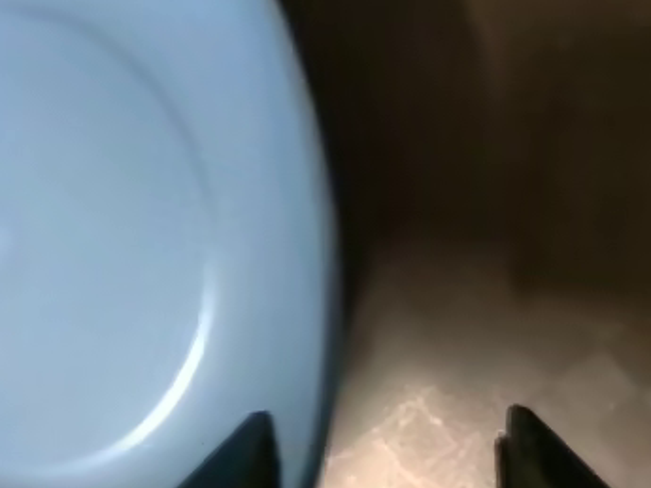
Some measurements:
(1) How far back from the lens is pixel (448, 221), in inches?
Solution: 5.0 in
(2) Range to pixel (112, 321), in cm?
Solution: 14.2 cm
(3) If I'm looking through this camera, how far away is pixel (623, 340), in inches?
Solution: 4.7 in
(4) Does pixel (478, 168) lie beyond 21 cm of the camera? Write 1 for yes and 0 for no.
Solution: 0
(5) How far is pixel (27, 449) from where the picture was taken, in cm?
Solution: 15.4 cm
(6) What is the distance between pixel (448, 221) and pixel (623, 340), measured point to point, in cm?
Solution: 4.3 cm
